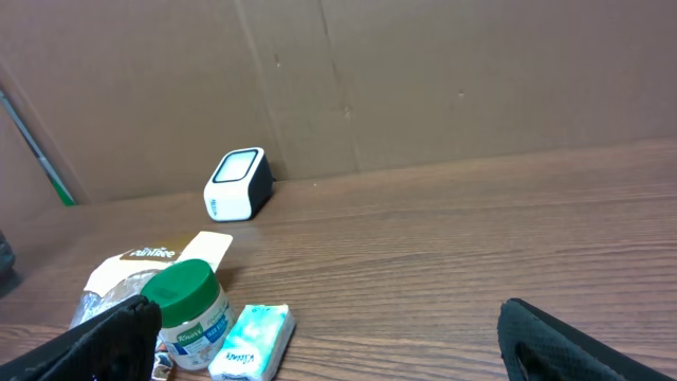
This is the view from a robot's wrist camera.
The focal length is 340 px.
Query: How much farther forward along the tool axis is the teal wipes pack than the fingertips? Round it.
Result: 5 inches
Query: how to center the jaws on the teal wipes pack? left or right, up or down, how much
Round it.
Result: Left 3 inches; down 7 inches
Query: Left/right offset of the green lid with respect to the end effector? Round it.
Result: Left 5 inches
Query: How far to go forward till I'm level with the green lid? Round it.
Result: 7 inches
